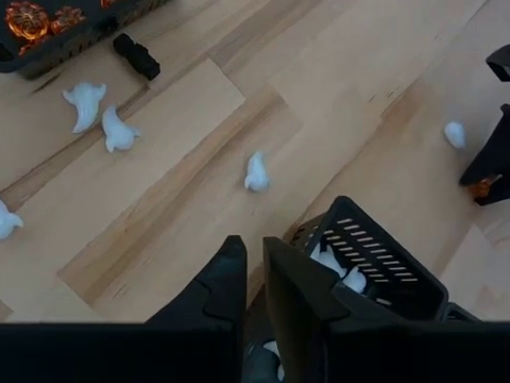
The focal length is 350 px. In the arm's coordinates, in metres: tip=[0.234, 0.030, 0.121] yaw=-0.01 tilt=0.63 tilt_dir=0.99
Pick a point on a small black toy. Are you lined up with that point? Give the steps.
Small black toy: pixel (133, 51)
Where the gripper would land, going straight down: (173, 254)
Offset right in the image ≈ -0.033 m
Offset up in the image ≈ 0.131 m
Image right, in the arm's axes = (cos(yaw), sin(yaw)) = (cos(-0.01), sin(-0.01)) = (1.000, -0.010)
Image up, in the arm's axes = (-sin(yaw), cos(yaw)) = (0.010, 1.000)
Move = offset right × image right + offset up × image up = -0.033 × (1.000, -0.010) + 0.131 × (0.010, 1.000) = (-0.032, 0.131) m
Target = tip + move = (0.234, 0.030) + (-0.032, 0.131) = (0.202, 0.161) m
Distance to move = √((-0.032)² + 0.131²) = 0.135 m
Lined up (within 0.02 m)? 0.135 ≥ 0.02, so no
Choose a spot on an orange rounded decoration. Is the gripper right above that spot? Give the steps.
Orange rounded decoration: pixel (27, 17)
Where the gripper would land, going straight down: (173, 254)
Offset right in the image ≈ -0.095 m
Offset up in the image ≈ 0.140 m
Image right, in the arm's axes = (cos(yaw), sin(yaw)) = (cos(-0.01), sin(-0.01)) = (1.000, -0.010)
Image up, in the arm's axes = (-sin(yaw), cos(yaw)) = (0.010, 1.000)
Move = offset right × image right + offset up × image up = -0.095 × (1.000, -0.010) + 0.140 × (0.010, 1.000) = (-0.094, 0.141) m
Target = tip + move = (0.234, 0.030) + (-0.094, 0.141) = (0.140, 0.171) m
Distance to move = √((-0.094)² + 0.141²) = 0.169 m
Lined up (within 0.02 m)? 0.169 ≥ 0.02, so no
